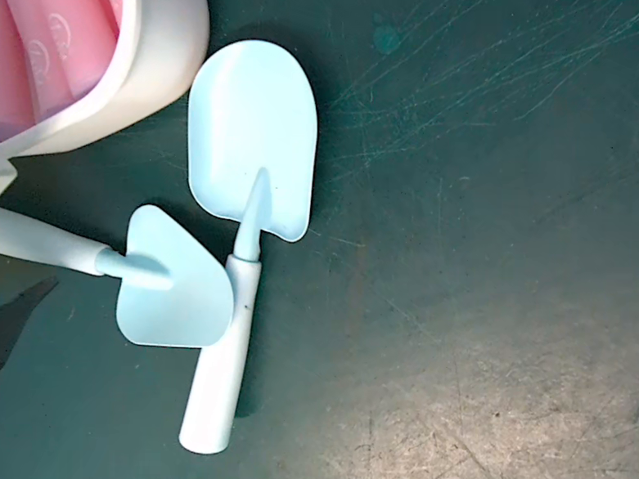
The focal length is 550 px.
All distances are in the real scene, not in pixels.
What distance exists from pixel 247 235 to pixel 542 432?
7.03 inches

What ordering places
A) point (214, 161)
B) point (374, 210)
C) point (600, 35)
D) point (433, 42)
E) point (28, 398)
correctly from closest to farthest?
point (600, 35)
point (433, 42)
point (374, 210)
point (214, 161)
point (28, 398)

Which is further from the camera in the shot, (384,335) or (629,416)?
(384,335)

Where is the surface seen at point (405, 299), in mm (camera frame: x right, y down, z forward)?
(45, 29, 278)

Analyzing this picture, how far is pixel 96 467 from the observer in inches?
15.39

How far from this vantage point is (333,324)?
299mm

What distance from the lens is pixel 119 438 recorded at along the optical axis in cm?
37.8

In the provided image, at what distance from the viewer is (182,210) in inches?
13.25

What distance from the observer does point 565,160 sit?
236 mm

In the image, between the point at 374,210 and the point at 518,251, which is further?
the point at 374,210

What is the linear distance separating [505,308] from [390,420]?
0.284 feet

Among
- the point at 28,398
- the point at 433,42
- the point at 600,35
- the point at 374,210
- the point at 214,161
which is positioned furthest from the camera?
the point at 28,398

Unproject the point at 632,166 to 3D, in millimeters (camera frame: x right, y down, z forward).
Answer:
(136, -31, 222)

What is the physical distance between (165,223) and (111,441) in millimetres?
146

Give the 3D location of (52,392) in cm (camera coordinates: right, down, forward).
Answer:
(-16.7, 9.6, 39.9)

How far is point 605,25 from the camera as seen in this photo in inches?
8.83

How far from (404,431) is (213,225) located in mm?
149

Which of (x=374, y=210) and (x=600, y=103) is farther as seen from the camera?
(x=374, y=210)

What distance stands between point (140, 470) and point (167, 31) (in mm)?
246

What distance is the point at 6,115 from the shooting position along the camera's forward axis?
13.04 inches

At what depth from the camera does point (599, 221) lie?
23.0 cm

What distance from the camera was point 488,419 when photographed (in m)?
0.262

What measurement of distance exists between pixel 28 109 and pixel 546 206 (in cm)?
26.9
